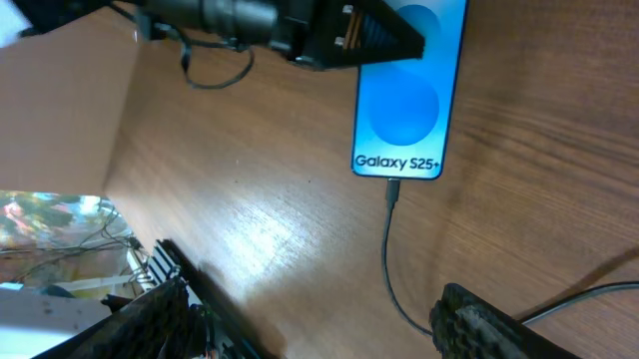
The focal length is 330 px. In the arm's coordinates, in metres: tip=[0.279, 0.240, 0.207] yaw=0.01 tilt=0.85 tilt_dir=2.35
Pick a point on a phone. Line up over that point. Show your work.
Phone: pixel (406, 86)
Spot straight below the gripper: (481, 252)
Offset right in the picture: about -0.029 m
Offset up in the picture: about 0.124 m
Picture right, in the arm's axes = (cos(yaw), sin(yaw)) = (cos(0.01), sin(0.01)) = (1.000, 0.010)
Picture up, in the arm's axes = (-sin(yaw), cos(yaw)) = (-0.010, 1.000)
Move = offset right * picture right + offset up * picture up = -0.029 * (1.000, 0.010) + 0.124 * (-0.010, 1.000) = (-0.030, 0.124) m
Goal = tip + move = (0.279, 0.240) + (-0.030, 0.124) = (0.249, 0.364) m
Length of the move = sqrt((-0.030)^2 + 0.124^2) = 0.128 m
Lined up before moving (within 0.02 m)? 0.128 >= 0.02, so no
